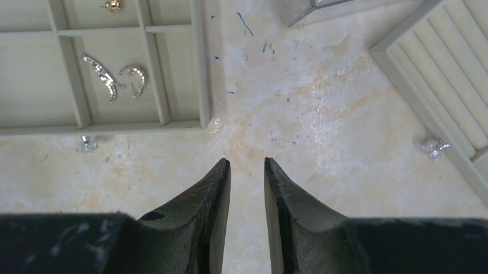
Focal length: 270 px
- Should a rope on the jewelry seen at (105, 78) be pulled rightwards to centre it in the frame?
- yes
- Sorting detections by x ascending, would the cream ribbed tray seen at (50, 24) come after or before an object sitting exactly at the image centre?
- before
